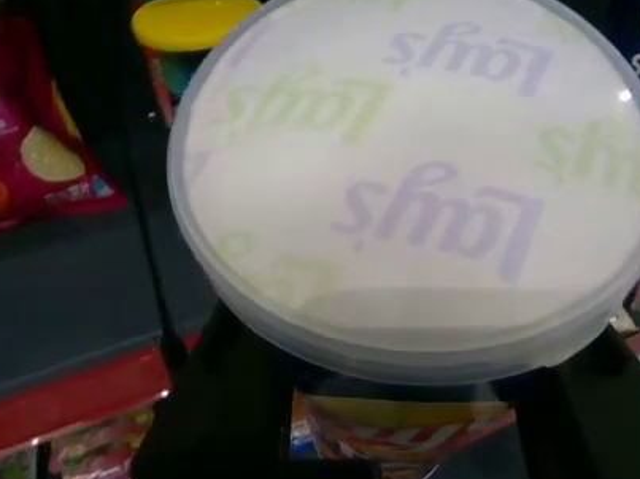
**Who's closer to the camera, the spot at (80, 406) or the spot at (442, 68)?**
The spot at (442, 68)

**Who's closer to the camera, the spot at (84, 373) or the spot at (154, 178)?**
The spot at (84, 373)

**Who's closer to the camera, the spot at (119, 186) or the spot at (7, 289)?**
The spot at (7, 289)

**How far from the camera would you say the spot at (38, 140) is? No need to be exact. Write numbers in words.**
Eighteen inches

